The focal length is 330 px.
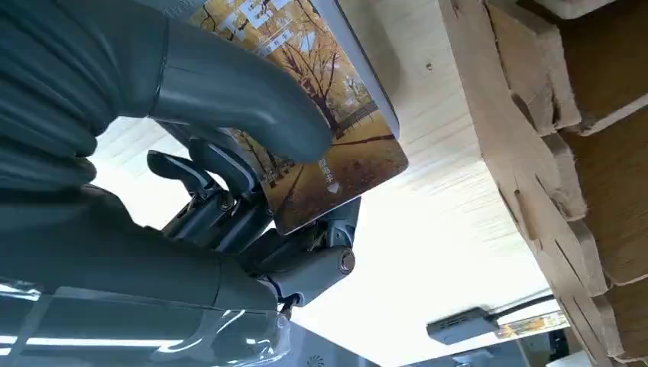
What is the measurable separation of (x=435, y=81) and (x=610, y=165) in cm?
9.2

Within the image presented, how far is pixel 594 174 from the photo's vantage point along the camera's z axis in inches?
4.36

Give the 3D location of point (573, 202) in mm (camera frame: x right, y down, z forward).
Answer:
(68, 4, 90)

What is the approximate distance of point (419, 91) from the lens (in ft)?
0.599

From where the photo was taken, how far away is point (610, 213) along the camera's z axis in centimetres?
10.6

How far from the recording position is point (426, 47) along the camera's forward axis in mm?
162

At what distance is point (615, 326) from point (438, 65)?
0.428 feet

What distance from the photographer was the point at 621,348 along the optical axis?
0.113 meters

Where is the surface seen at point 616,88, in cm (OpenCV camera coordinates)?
(7.0, -2.3, 7.9)

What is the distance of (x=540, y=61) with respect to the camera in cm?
7.4

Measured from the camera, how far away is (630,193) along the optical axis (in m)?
0.106

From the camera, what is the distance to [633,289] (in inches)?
4.36

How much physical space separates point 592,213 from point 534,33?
71mm

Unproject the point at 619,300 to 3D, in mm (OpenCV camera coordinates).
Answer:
(100, 39, 111)

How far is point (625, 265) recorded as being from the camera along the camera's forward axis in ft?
0.333
